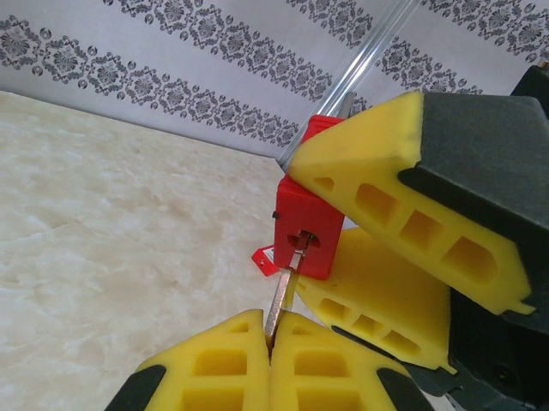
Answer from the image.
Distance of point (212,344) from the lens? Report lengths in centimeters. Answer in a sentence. Point (212,344) sits about 7.3 cm away.
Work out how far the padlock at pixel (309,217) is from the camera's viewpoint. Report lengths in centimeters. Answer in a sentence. I'd say 10.0 cm.
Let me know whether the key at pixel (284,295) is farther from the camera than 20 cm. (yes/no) no
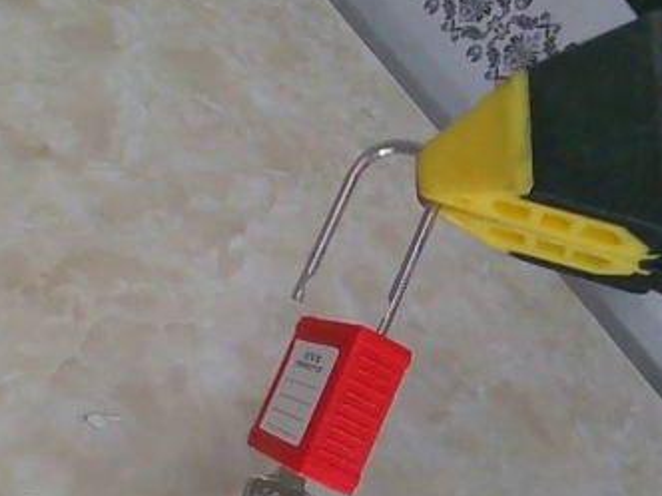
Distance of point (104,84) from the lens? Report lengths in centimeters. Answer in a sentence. Point (104,84) sits about 45.6 cm away.
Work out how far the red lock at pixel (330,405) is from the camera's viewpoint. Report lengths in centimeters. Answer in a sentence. I'd say 21.8 cm.
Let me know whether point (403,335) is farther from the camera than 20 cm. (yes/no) yes
